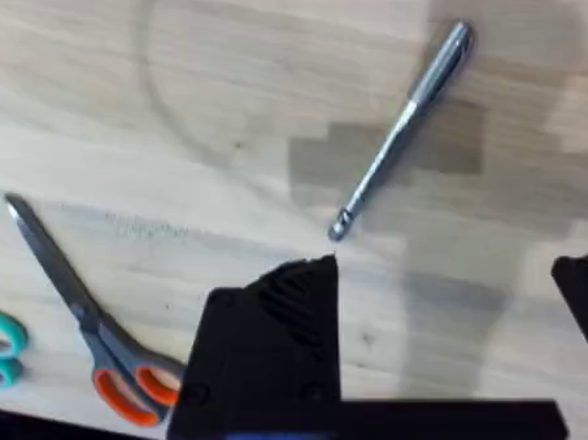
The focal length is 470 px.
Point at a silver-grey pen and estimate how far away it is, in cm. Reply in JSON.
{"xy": [454, 48], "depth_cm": 23.9}
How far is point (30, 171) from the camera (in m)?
0.306
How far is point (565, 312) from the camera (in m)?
0.315
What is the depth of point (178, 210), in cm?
30.9
